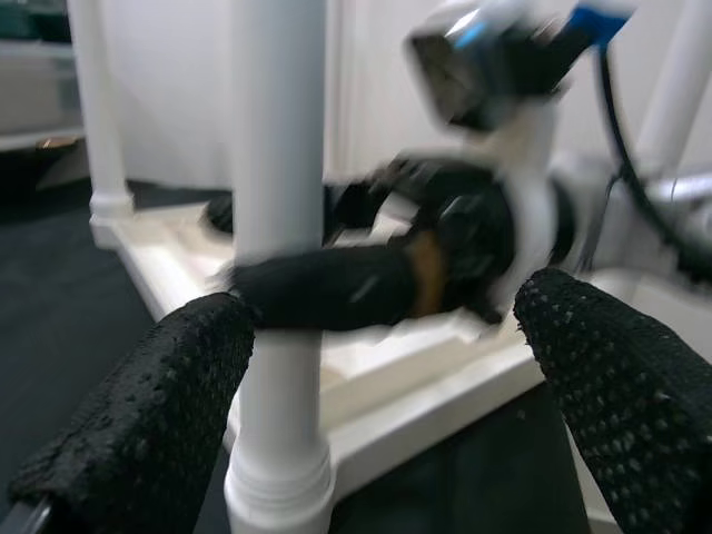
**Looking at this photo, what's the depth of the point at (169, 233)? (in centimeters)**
Around 49.1 cm

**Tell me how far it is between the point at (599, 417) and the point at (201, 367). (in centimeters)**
Around 6.4 cm

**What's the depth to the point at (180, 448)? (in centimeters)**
Around 6.5 cm

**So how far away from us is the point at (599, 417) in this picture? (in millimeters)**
Around 71 mm

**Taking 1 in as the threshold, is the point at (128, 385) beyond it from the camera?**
Yes

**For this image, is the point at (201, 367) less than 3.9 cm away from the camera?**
No

